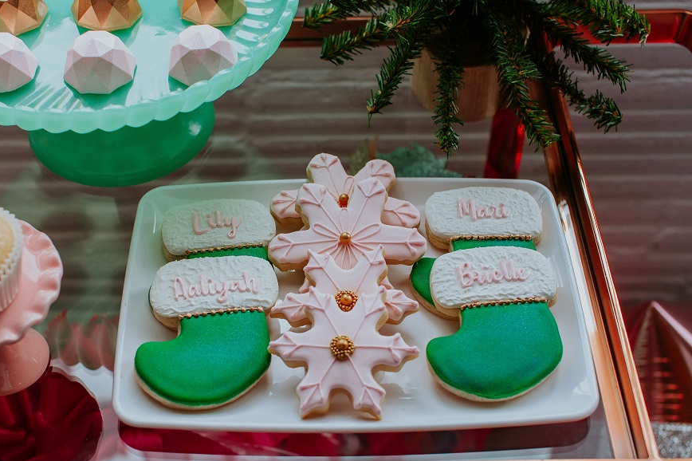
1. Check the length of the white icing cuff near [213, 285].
Approximately 3.9 inches.
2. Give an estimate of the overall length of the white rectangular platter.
14.2 inches or so.
